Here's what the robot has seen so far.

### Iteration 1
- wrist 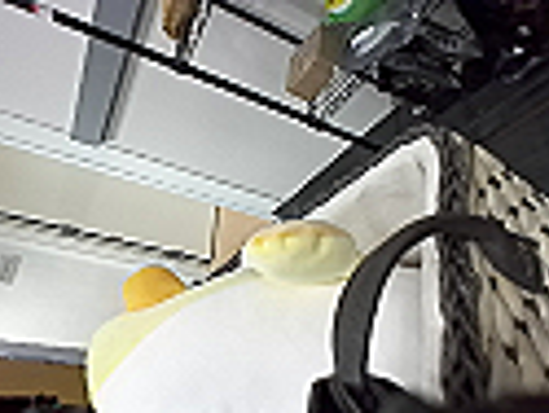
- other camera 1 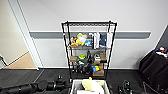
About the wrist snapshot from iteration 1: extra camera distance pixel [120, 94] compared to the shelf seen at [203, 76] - 2 ft

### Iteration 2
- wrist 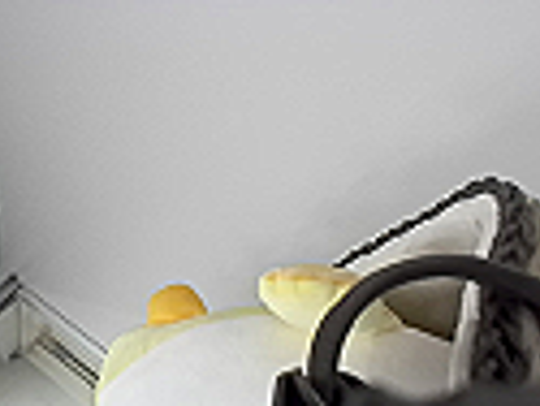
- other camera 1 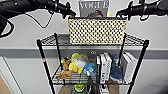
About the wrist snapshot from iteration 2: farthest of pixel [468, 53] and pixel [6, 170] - pixel [6, 170]

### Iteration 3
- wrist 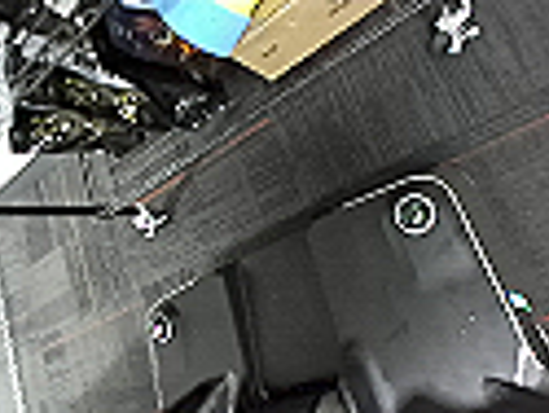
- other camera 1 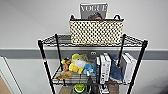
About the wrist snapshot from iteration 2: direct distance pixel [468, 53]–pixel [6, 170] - 3 ft
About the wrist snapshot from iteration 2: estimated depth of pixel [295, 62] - 1 ft
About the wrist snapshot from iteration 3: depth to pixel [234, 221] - 3 ft
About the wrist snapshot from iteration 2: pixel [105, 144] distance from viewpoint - 2 ft
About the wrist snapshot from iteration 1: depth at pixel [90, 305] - 9 ft
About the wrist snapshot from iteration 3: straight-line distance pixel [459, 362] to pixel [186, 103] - 2 ft
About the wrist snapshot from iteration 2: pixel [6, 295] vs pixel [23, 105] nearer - pixel [23, 105]
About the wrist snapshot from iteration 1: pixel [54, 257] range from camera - 9 ft
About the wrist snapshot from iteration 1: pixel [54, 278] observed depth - 9 ft
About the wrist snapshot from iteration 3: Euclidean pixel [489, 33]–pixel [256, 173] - 2 ft
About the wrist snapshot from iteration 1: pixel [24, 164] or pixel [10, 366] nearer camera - pixel [10, 366]
